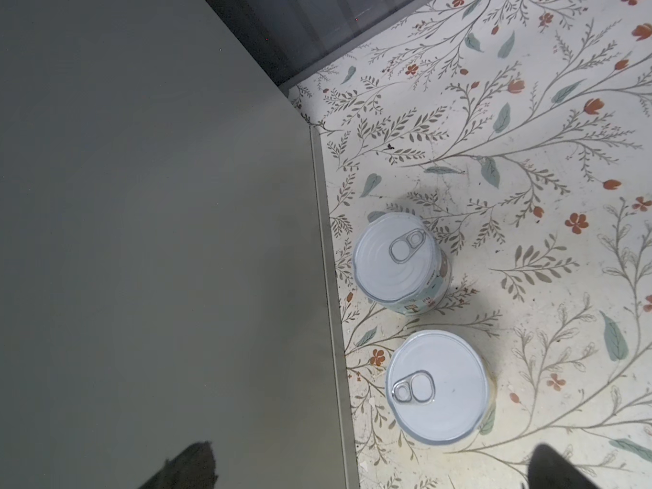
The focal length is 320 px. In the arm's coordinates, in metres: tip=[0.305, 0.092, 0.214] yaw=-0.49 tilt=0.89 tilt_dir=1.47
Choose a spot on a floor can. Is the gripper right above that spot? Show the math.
Floor can: at (439, 386)
Where the gripper would land: (458, 426)
Error right in the picture ≈ -0.011 m
Error up in the picture ≈ 0.025 m
Picture right, in the arm's axes = (cos(yaw), sin(yaw)) = (cos(-0.49), sin(-0.49)) = (0.882, -0.471)
Picture up, in the arm's axes = (-sin(yaw), cos(yaw)) = (0.471, 0.882)
Move = error right * picture right + error up * picture up = -0.011 * (0.882, -0.471) + 0.025 * (0.471, 0.882) = (0.002, 0.027) m
Goal = tip + move = (0.305, 0.092) + (0.002, 0.027) = (0.307, 0.119) m
Length of the move = sqrt(0.002^2 + 0.027^2) = 0.027 m
Lined up (within 0.02 m)? 0.027 >= 0.02, so no
